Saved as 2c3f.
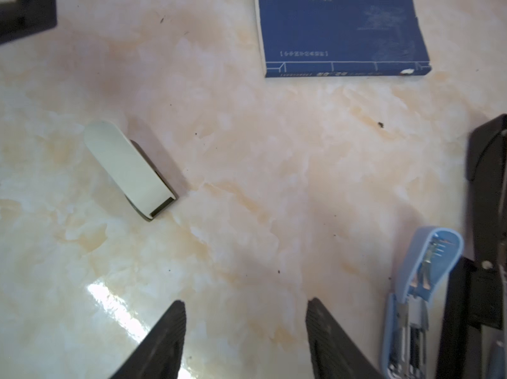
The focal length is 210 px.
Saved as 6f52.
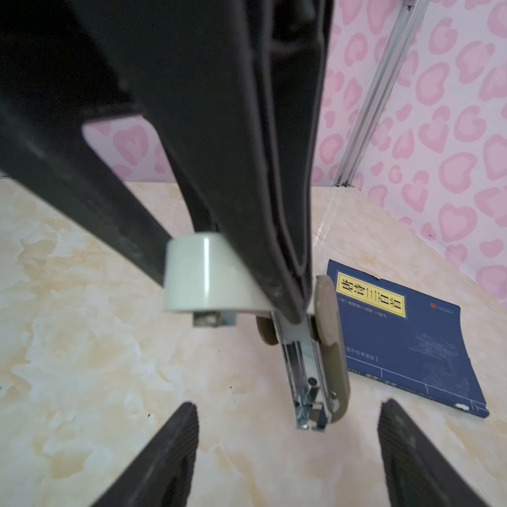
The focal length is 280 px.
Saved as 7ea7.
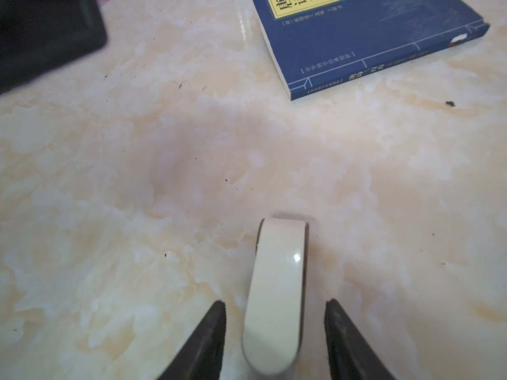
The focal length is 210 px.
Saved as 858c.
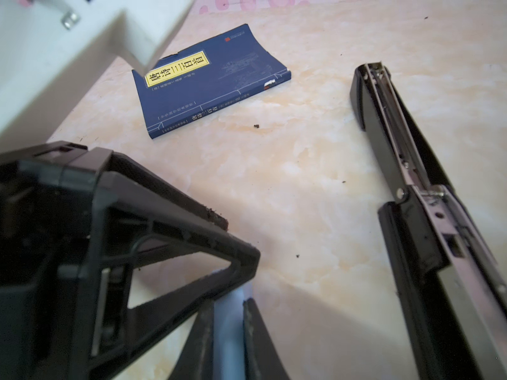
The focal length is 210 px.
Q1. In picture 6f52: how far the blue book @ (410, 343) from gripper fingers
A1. 272 mm

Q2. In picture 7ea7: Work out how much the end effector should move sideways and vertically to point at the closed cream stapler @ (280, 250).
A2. 5 mm right and 17 mm up

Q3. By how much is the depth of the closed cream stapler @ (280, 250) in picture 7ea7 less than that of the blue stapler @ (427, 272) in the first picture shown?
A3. 57 mm

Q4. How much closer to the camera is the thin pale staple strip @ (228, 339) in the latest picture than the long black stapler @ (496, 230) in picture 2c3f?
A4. 88 mm

